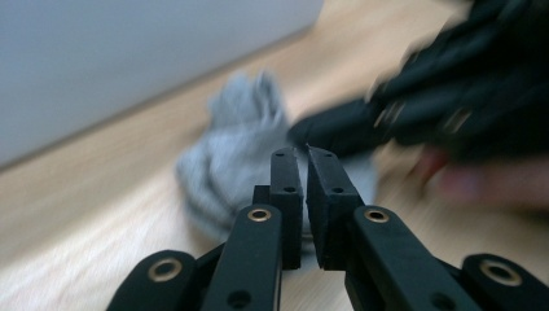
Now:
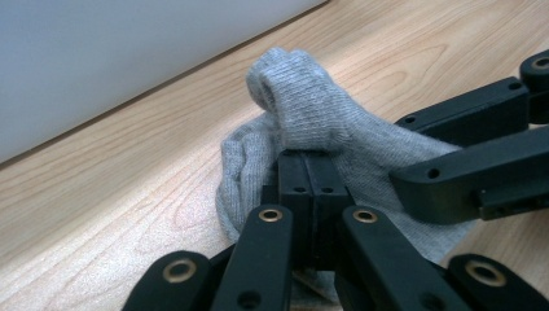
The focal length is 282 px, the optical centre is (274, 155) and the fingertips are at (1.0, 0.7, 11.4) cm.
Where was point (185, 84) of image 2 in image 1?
[181, 101]
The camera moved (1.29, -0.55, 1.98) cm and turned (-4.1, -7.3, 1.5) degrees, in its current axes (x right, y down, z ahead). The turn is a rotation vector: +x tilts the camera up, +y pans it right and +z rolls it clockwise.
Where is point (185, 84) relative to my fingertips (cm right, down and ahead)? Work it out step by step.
Same point in image 1: (181, 101)
Lens distortion: small
Corrected for the turn = (181, 101) rotated by (4.1, 7.3, -1.5) degrees = (217, 84)
Shift in x = 217 - 185 = 32 px
Pixels from centre = 217 - 274 = -57 px
Depth = (focal length × move right - pixels from centre × move ahead) / shift = (282 × 1.29 - (-57) × 1.98) / 32 = (363.78 - (-112.86)) / 32 = 476.64 / 32 = 14.9 cm
Right of the camera = (x - centre x) × depth / focal length = (185 - 274) × 14.9 / 282 = -4.7 cm
Down from the camera = (y - centre y) × depth / focal length = (84 - 155) × 14.9 / 282 = -3.8 cm
Offset = (right, down, depth) - fingertips = (-4.7, -3.8, 14.9) - (1.0, 0.7, 11.4) = (-5.7, -4.5, 3.5) cm
Would the fingertips close on that exact spot? no
